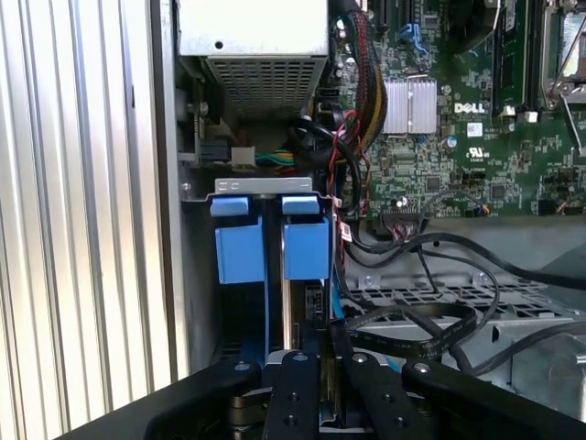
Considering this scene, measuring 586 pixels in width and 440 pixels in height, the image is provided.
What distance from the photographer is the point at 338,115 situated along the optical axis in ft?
0.909

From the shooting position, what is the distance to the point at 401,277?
32.6cm

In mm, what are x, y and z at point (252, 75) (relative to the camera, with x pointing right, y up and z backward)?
(-19, 72, -176)

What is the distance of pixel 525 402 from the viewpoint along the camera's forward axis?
0.084 m

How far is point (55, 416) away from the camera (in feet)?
1.058

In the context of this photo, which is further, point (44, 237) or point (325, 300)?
point (44, 237)

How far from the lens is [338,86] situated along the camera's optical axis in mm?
292

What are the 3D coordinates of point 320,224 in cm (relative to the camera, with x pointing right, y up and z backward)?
(1.3, 0.0, -16.7)

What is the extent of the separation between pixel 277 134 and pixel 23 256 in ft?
0.801

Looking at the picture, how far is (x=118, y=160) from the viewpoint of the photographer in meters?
0.313

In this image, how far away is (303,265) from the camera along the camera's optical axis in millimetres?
168

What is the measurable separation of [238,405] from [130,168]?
0.271 metres

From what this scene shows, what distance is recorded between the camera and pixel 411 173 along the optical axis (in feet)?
1.002

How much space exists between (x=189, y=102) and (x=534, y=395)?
26.1cm

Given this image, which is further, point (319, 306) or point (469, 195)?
point (469, 195)

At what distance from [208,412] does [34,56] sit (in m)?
0.339

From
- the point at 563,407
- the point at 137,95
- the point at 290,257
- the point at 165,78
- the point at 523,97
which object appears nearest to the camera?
the point at 165,78

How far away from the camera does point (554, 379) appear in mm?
202

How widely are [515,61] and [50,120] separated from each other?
15.08 inches

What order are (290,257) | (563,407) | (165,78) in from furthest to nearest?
(563,407), (290,257), (165,78)

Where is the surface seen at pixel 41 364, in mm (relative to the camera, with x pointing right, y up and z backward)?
(-223, -124, -319)

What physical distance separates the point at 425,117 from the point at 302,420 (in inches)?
10.95

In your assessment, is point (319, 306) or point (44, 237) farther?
point (44, 237)
